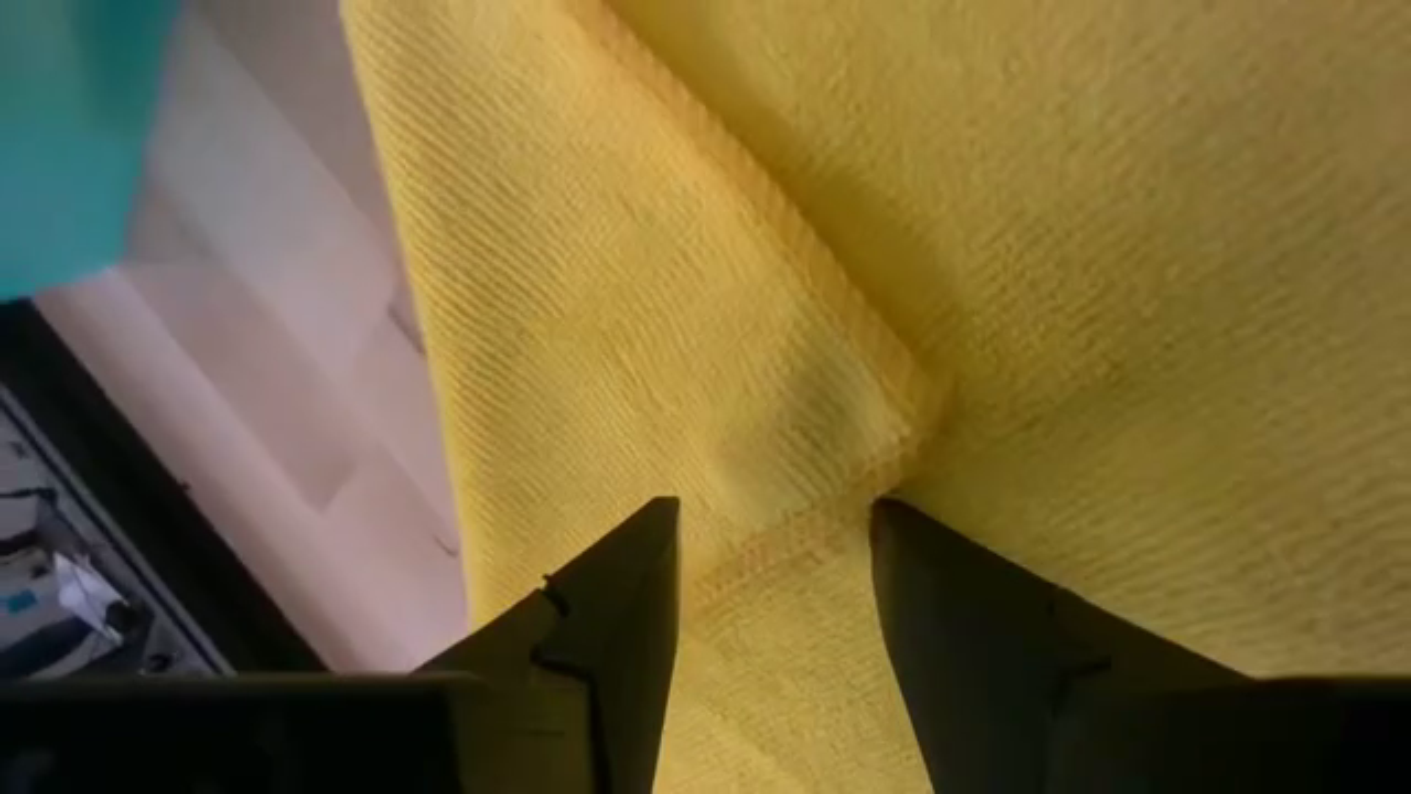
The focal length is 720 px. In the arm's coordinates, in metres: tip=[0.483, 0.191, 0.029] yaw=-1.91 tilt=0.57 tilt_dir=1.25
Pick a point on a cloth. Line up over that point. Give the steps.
Cloth: pixel (845, 245)
Where the gripper would land: (789, 517)
Error right in the image ~ 0.006 m
Error up in the image ~ 0.042 m
Image right, in the arm's axes = (cos(yaw), sin(yaw)) = (cos(-1.91), sin(-1.91)) = (-0.333, -0.943)
Image up, in the arm's axes = (-sin(yaw), cos(yaw)) = (0.943, -0.333)
Move = error right * image right + error up * image up = 0.006 * (-0.333, -0.943) + 0.042 * (0.943, -0.333) = (0.038, -0.020) m
Target = tip + move = (0.483, 0.191) + (0.038, -0.020) = (0.521, 0.171) m
Distance to move = sqrt(0.038**2 + (-0.020)**2) = 0.043 m
Already lined up (within 0.02 m)? 0.043 >= 0.02, so no
